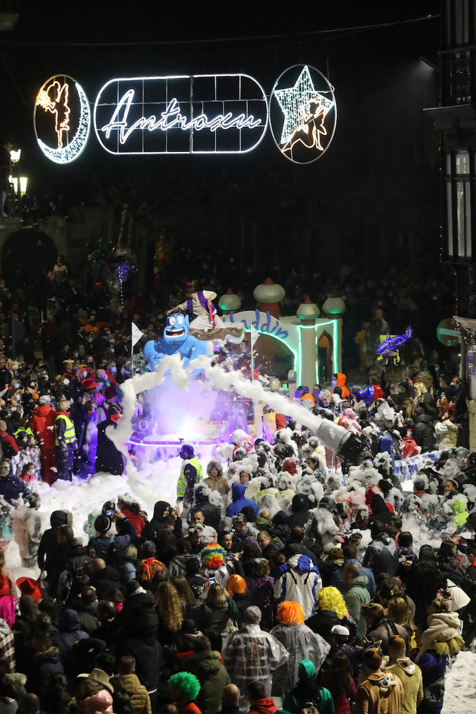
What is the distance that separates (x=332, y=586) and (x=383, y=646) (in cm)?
165

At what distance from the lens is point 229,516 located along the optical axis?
1601 cm

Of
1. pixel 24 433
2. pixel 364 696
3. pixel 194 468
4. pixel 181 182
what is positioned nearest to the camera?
pixel 364 696

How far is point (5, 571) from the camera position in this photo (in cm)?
1293

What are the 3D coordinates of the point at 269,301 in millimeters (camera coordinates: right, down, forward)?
(574, -1024, 26331)

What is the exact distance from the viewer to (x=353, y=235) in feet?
115

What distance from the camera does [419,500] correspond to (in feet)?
54.3

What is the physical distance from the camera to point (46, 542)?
1424 centimetres

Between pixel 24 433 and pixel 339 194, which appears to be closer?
pixel 24 433

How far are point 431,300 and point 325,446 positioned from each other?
421 inches

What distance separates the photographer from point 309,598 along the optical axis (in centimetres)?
1324

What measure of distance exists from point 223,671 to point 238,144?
27195mm

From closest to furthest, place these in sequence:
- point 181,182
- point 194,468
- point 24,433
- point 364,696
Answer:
point 364,696 < point 194,468 < point 24,433 < point 181,182

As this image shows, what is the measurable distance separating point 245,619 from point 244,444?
8009 mm

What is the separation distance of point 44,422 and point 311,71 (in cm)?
1120

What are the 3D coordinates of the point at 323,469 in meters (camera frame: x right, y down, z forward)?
(1.09, 1.44, 18.17)

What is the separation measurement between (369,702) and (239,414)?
11.0 metres

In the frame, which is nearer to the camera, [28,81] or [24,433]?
[24,433]

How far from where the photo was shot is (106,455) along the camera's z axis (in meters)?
20.7

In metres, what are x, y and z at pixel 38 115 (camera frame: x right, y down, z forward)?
(-3.73, -4.52, 26.67)

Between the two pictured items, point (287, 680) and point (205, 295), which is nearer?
point (287, 680)

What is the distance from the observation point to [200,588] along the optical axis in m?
12.8

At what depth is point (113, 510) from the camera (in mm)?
15167
